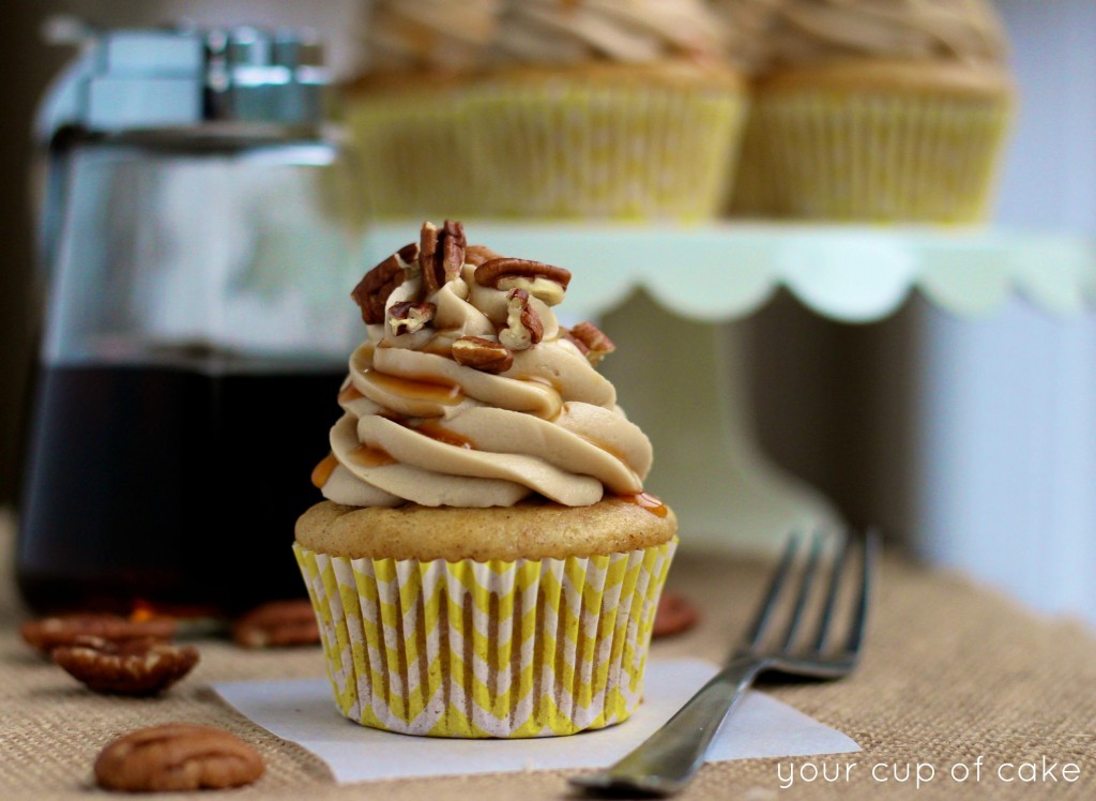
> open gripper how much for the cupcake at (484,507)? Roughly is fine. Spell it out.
six centimetres
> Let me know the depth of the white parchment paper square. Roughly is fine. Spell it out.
thirty-eight centimetres
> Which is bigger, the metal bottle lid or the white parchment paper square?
the white parchment paper square
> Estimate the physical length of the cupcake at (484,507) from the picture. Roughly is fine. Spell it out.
nine centimetres
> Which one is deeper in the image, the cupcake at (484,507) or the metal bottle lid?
the metal bottle lid
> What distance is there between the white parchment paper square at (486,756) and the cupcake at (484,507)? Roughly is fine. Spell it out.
four centimetres
